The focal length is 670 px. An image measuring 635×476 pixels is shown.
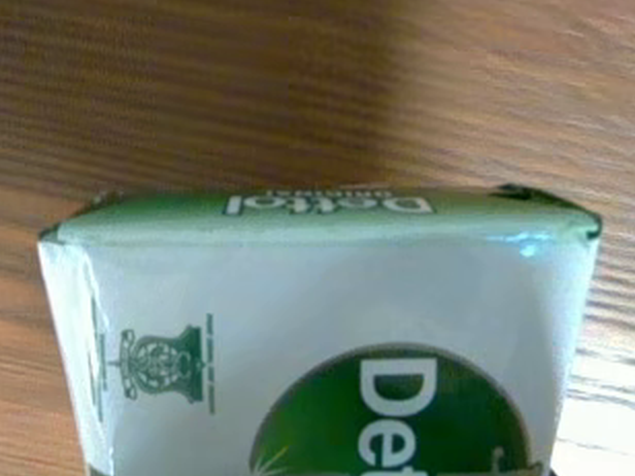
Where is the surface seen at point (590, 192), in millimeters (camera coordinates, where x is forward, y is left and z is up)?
(119, -47, 8)

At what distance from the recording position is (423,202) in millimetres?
67

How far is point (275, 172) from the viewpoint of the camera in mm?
122

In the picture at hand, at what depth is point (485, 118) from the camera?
0.383 ft

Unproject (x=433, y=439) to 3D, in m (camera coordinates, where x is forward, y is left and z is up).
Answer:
(0.065, -0.011, -0.020)

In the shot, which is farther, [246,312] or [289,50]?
[289,50]

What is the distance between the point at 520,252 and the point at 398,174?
2.38 inches

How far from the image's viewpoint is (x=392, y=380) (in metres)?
0.063

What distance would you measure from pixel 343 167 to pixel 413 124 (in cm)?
1.4

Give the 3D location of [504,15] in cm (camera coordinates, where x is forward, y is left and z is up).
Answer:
(11.2, -3.0, 3.6)

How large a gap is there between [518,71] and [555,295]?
2.46 inches

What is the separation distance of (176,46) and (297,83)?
2.2 cm

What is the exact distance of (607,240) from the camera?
4.76 inches

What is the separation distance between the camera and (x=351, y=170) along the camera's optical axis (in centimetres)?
12.1

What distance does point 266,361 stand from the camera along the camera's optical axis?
2.45 inches

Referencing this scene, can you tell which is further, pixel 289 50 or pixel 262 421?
pixel 289 50

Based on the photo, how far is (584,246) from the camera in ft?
0.204

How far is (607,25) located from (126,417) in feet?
0.316

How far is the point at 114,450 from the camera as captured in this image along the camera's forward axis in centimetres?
6.4

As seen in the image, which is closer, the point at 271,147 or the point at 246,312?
the point at 246,312
